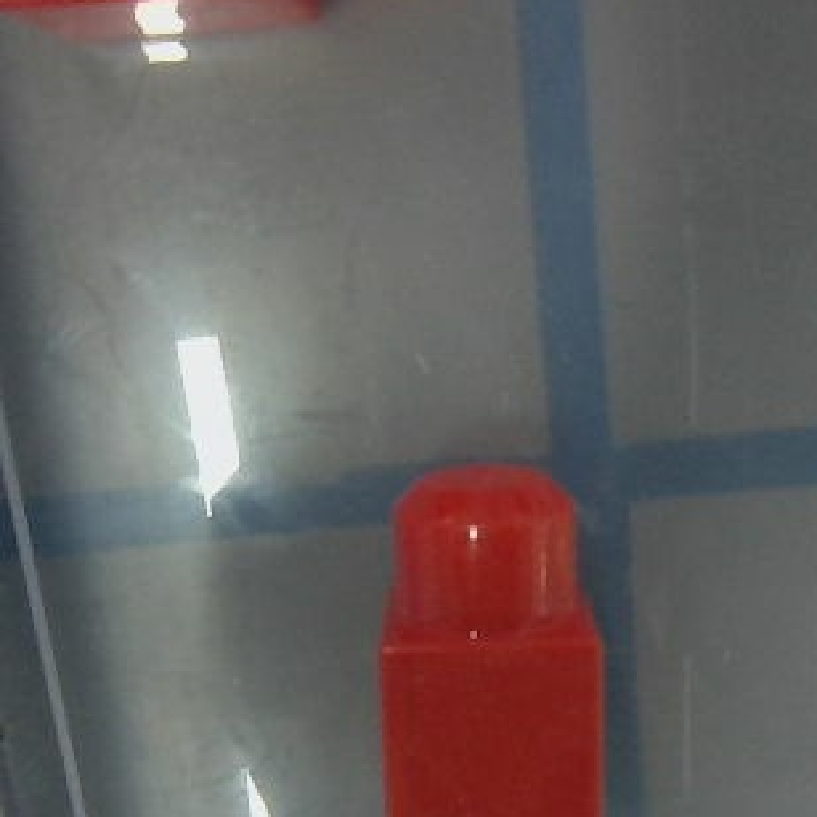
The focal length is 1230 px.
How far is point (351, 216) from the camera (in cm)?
19.1
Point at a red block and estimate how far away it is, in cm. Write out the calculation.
Location: (492, 643)
Edge pixels: (383, 679), (600, 679)
Size in pixels = 600 - 383 = 217 px
True size ~ 3.0 cm
Depth = focal length * true size / size in pixels = 1230 * 3.0 / 217 = 17.0 cm
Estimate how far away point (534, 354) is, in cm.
19.6
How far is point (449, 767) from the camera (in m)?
0.171
